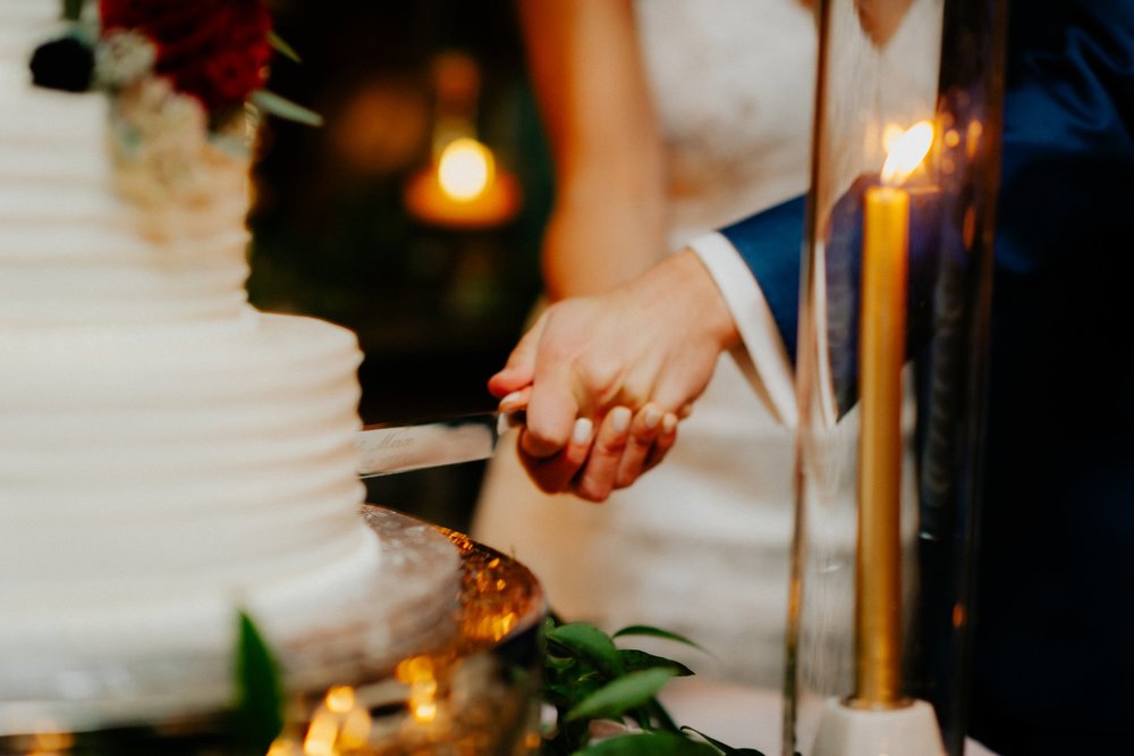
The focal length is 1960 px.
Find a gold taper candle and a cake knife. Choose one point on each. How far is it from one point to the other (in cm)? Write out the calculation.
Gold taper candle: pixel (881, 426), depth ≈ 76.2 cm
Cake knife: pixel (431, 442), depth ≈ 95.8 cm
Gap in the image plane ≈ 18.9 cm
Depth gap = 95.8 - 76.2 = 19.6 cm
Total distance = √(gap in the image plane² + depth gap²) = √(18.9² + 19.6²) = 27.2 cm
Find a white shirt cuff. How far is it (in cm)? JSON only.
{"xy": [752, 327], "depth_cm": 110.2}
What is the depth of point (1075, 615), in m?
1.176
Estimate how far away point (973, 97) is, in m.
0.800
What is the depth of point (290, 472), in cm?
78.1
